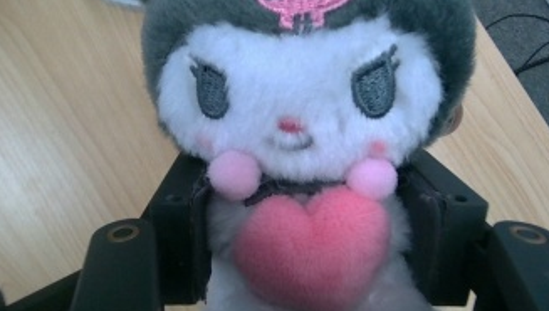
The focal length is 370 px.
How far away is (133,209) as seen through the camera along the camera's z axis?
1.068ft

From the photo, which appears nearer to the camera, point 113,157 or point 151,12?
point 151,12

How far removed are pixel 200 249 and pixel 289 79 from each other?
4.0 centimetres

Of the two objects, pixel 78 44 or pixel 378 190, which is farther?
pixel 78 44

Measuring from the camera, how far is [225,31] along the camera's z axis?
0.226 ft

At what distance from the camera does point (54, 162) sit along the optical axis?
0.323m

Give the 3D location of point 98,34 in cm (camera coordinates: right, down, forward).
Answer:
(-16.1, -11.1, 32.7)

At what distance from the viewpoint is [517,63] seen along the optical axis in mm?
1169

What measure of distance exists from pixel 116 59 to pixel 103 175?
0.106 meters

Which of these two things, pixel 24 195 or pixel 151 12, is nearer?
pixel 151 12

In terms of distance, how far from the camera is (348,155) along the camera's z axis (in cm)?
7.5

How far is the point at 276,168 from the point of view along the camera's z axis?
77 millimetres

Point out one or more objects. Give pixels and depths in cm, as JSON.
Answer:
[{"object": "plush toy", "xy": [294, 113], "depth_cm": 7.2}, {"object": "pink heart", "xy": [314, 249], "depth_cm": 7.2}]

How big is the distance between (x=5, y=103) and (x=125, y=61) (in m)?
0.113

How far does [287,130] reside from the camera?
73 millimetres

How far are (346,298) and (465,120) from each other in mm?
326

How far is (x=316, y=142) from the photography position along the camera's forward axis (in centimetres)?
7.4

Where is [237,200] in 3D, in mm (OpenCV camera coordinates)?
(-8, 10, 80)
